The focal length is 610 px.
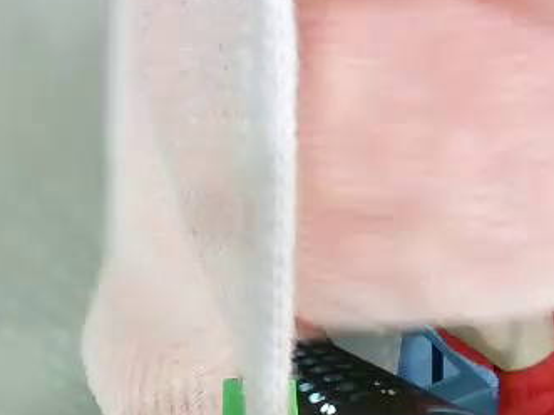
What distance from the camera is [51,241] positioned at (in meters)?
0.45

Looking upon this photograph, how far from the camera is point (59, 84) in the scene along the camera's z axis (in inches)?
16.95

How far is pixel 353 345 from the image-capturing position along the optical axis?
1.877ft

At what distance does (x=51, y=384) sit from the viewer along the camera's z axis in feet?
1.53

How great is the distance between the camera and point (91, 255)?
0.46 meters

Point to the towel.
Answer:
[250, 106]

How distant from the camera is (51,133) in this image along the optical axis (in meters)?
0.43

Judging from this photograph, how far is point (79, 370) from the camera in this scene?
47.3cm

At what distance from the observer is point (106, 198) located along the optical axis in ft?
1.51
